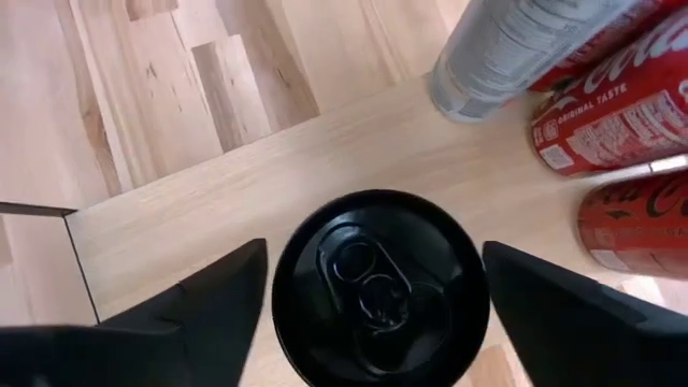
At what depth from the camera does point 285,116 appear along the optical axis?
0.298 m

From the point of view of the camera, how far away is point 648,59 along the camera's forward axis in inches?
6.17

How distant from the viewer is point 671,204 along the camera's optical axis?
175 mm

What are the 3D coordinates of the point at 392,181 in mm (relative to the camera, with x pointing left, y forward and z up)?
(-30, 249, 9)

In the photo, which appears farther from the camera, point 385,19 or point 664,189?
point 385,19

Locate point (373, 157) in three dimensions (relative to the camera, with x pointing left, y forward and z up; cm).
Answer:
(-1.6, 25.2, 2.6)

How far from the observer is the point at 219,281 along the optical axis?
2.93 inches

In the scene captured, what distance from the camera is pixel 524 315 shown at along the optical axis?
3.35 inches

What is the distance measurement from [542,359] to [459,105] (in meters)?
0.182

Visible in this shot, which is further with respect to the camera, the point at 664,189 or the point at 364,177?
the point at 364,177

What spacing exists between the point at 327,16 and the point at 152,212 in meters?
0.219

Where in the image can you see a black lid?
(378, 289)

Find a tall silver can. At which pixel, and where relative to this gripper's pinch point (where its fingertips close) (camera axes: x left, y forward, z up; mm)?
(516, 48), offset (-65, 49, 85)

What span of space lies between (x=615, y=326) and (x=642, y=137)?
156 mm

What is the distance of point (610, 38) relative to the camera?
0.603ft

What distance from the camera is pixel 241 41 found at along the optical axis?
0.305m

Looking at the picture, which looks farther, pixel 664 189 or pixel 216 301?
pixel 664 189

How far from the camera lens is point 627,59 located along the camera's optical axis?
0.557 feet

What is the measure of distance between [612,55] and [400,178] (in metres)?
0.140
